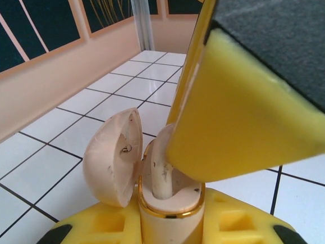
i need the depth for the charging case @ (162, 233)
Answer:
The camera sees the charging case @ (162, 233) at a depth of 2.5 in.
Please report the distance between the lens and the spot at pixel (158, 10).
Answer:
From the viewpoint of this photo, the spot at pixel (158, 10) is 30.1 in away.
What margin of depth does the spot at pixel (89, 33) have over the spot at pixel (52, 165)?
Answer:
The depth offset of the spot at pixel (89, 33) relative to the spot at pixel (52, 165) is 9.8 in.
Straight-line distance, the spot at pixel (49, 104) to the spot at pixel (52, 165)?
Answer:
The distance of the spot at pixel (49, 104) from the spot at pixel (52, 165) is about 9.5 in.
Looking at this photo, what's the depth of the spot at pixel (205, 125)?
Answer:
Seen from the camera, the spot at pixel (205, 125) lies at a depth of 2.0 in.
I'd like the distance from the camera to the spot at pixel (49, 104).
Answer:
The camera sees the spot at pixel (49, 104) at a depth of 22.5 in.
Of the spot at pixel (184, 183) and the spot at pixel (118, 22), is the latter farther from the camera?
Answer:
yep
